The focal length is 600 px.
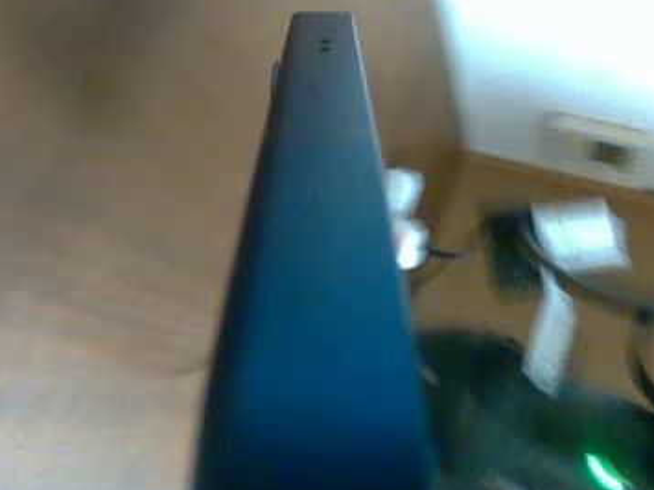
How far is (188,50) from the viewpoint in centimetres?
30.8

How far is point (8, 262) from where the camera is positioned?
0.248m

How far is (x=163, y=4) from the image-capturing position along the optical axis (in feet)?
0.920

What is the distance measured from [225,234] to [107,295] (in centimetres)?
10.5

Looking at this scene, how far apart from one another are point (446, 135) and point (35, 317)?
71.8 centimetres

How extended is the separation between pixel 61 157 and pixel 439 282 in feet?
2.808

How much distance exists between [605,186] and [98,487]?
0.925 m

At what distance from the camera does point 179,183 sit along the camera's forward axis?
33.6 centimetres

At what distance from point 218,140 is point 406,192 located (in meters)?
0.360

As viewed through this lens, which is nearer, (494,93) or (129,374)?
(129,374)

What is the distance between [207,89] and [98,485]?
9.50 inches

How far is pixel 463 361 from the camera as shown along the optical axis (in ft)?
0.842

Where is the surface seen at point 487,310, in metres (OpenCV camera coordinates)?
(0.267, 0.109, 1.004)

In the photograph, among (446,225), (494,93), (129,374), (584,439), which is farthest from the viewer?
(446,225)

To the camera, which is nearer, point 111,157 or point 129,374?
point 111,157

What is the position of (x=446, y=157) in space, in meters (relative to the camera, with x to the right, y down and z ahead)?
(0.187, -0.137, 0.933)

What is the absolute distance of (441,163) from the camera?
0.906m

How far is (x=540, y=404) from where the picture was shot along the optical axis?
0.249 metres

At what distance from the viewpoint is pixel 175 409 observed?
0.413 metres

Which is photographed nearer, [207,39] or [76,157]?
[76,157]

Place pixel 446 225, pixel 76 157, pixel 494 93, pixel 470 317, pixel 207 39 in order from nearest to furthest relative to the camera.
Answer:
pixel 76 157 < pixel 207 39 < pixel 494 93 < pixel 470 317 < pixel 446 225

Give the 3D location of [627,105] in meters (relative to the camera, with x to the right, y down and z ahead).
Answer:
(0.372, -0.173, 0.735)

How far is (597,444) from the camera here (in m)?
0.238
